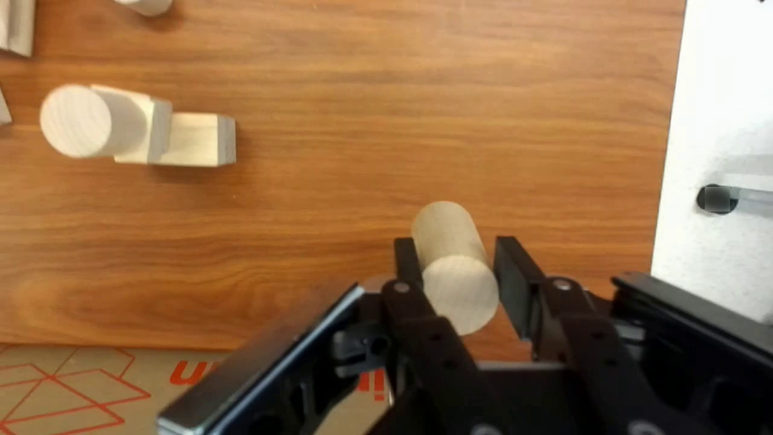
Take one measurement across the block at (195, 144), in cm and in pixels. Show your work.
True size ~ 3.0 cm
Edges: (195, 165), (197, 113)
Size in the image = sqrt((197 - 195)**2 + (165 - 113)**2) = 52 px
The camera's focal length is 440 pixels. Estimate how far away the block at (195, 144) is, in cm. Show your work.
Depth = focal length * true size / size in the image = 440 * 3.0 / 52 = 25.4 cm
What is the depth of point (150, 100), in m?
0.217
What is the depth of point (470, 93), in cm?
29.7
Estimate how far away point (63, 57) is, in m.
0.291
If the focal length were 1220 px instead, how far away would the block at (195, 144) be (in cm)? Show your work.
Depth = focal length * true size / size in the image = 1220 * 3.0 / 52 = 70.4 cm
